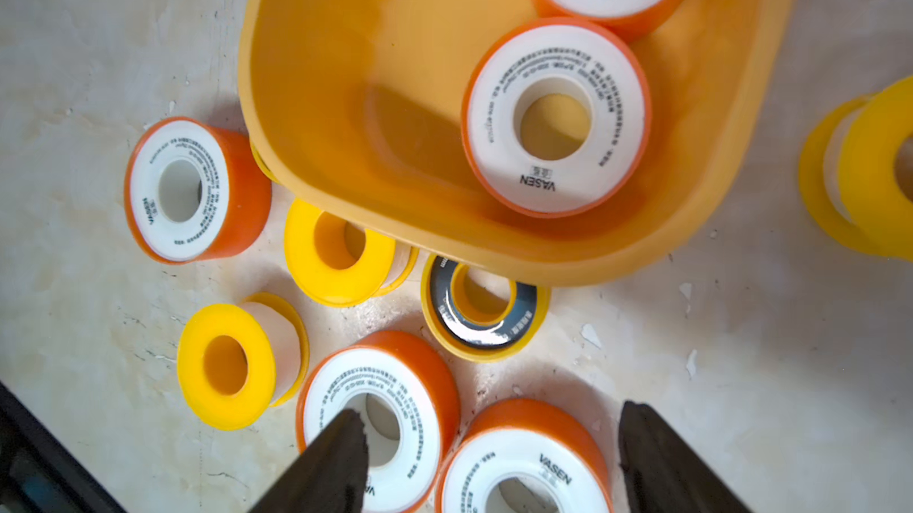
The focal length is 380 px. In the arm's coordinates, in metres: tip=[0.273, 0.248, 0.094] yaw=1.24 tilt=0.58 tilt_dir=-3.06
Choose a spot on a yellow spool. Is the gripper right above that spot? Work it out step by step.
Yellow spool: at (239, 354)
Spot straight below the gripper: (541, 343)
Offset right in the image ≈ -0.152 m
Offset up in the image ≈ -0.013 m
Image right, in the arm's axes = (cos(yaw), sin(yaw)) = (cos(1.24), sin(1.24)) = (0.325, 0.946)
Image up, in the arm's axes = (-sin(yaw), cos(yaw)) = (-0.946, 0.325)
Move = offset right × image right + offset up × image up = -0.152 × (0.325, 0.946) + (-0.013) × (-0.946, 0.325) = (-0.037, -0.148) m
Goal = tip + move = (0.273, 0.248) + (-0.037, -0.148) = (0.236, 0.100) m
Distance to move = √((-0.037)² + (-0.148)²) = 0.153 m
Lined up (within 0.02 m)? 0.153 ≥ 0.02, so no
